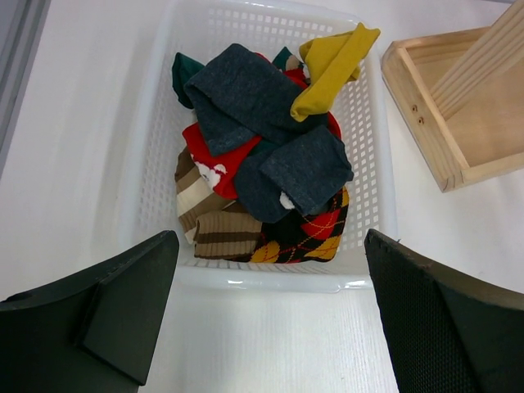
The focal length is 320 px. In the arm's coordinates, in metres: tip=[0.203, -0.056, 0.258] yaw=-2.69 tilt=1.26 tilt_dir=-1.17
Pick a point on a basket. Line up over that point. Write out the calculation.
Basket: pixel (199, 29)
Going straight down, the gripper lands at: (245, 279)
Offset right in the image ≈ -0.066 m
Offset up in the image ≈ 0.315 m
Image right, in the arm's axes = (cos(yaw), sin(yaw)) = (cos(-2.69), sin(-2.69)) = (-0.900, -0.436)
Image up, in the arm's axes = (-sin(yaw), cos(yaw)) = (0.436, -0.900)
Move = offset right × image right + offset up × image up = -0.066 × (-0.900, -0.436) + 0.315 × (0.436, -0.900) = (0.197, -0.255) m
Goal = tip + move = (0.203, -0.056) + (0.197, -0.255) = (0.400, -0.311) m
Length of the move = √(0.197² + (-0.255)²) = 0.322 m
Lined up already (within 0.02 m)? 0.322 ≥ 0.02, so no
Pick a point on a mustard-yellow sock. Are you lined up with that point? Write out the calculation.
Mustard-yellow sock: pixel (332, 57)
Going straight down, the gripper lands at: (245, 279)
Offset right in the image ≈ 0.081 m
Offset up in the image ≈ 0.220 m
Image right, in the arm's axes = (cos(yaw), sin(yaw)) = (cos(-2.69), sin(-2.69)) = (-0.900, -0.436)
Image up, in the arm's axes = (-sin(yaw), cos(yaw)) = (0.436, -0.900)
Move = offset right × image right + offset up × image up = 0.081 × (-0.900, -0.436) + 0.220 × (0.436, -0.900) = (0.023, -0.233) m
Goal = tip + move = (0.203, -0.056) + (0.023, -0.233) = (0.226, -0.289) m
Length of the move = √(0.023² + (-0.233)²) = 0.234 m
Lined up (within 0.02 m)? 0.234 ≥ 0.02, so no
